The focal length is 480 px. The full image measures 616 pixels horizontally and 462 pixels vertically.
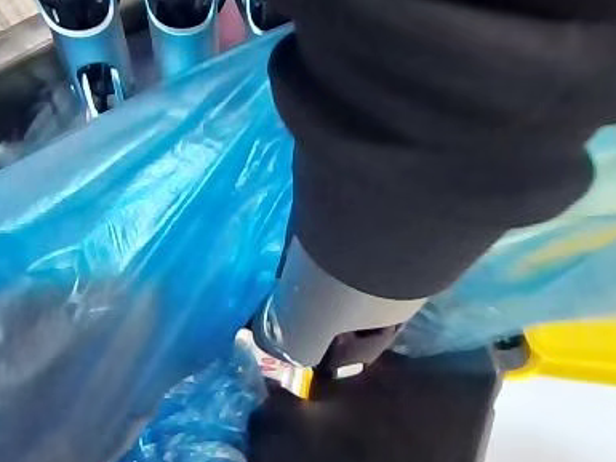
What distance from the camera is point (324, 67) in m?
0.080

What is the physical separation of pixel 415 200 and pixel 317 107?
26 mm

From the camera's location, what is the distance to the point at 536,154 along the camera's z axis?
81mm

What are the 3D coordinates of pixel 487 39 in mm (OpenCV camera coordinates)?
(24, -26, 65)

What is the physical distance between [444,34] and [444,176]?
0.092 ft

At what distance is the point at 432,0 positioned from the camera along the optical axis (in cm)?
6.3

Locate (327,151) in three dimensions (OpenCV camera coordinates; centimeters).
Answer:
(0.3, -1.5, 8.7)

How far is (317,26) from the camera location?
0.074 m

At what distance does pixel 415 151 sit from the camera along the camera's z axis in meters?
0.084

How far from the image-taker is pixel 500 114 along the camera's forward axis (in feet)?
0.241

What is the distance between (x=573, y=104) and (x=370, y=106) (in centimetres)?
3.2

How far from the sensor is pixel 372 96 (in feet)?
0.256

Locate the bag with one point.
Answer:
[90, 261]

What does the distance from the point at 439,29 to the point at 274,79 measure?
0.031m

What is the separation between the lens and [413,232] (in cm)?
10.0
